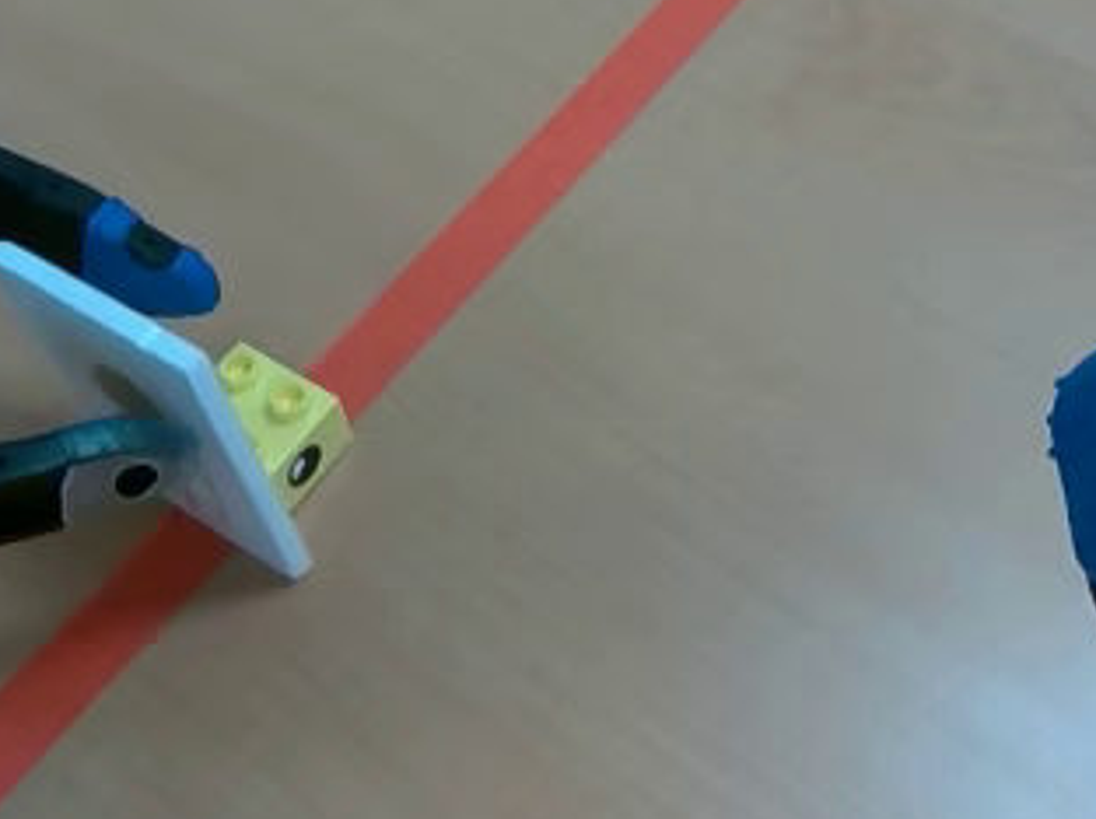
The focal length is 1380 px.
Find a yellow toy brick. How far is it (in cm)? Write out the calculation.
Location: (299, 425)
Edges: (258, 352), (321, 473)
Span in pixels = √((321 - 258)² + (473 - 352)²) = 136 px
Physical span ≈ 3.3 cm
Depth = focal length × physical span / span in pixels = 1380 × 3.3 / 136 = 33.5 cm
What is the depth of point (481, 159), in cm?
39.0
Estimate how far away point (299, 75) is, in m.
0.41
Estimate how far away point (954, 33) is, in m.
0.41
